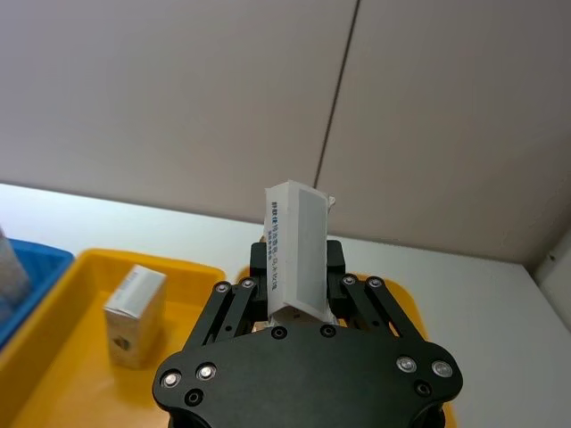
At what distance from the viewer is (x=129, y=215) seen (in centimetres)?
58.3

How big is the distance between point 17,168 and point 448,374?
0.70 m

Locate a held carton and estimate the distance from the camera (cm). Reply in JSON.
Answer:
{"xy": [292, 245], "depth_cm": 14.9}

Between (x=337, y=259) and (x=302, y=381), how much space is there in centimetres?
6.5

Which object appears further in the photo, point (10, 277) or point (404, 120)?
point (404, 120)

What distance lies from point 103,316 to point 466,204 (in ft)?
1.90

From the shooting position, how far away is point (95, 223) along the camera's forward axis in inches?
21.74

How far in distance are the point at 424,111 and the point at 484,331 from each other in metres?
0.35

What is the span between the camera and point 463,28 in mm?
442

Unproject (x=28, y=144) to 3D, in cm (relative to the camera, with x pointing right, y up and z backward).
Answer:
(-41.2, 11.0, -55.2)

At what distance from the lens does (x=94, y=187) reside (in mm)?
597

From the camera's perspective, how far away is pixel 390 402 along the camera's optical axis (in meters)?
0.10

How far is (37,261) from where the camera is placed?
1.351ft

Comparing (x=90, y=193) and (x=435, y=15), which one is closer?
(x=435, y=15)

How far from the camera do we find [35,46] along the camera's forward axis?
465 mm

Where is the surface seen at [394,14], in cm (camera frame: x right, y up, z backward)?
(13.5, 25.0, -43.7)

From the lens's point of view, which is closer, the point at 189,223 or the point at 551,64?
the point at 551,64

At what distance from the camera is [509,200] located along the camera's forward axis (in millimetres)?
593
